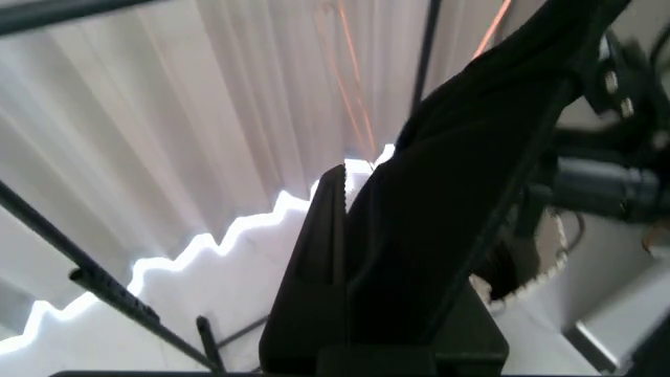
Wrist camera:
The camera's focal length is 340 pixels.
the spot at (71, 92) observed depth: 30.5 in.
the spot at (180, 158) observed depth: 40.7 in.
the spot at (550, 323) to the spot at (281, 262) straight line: 38.3 in.
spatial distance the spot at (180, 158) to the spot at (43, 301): 26.9 in.
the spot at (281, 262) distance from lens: 51.8 in.
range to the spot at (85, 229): 41.1 in.
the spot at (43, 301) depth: 43.8 in.
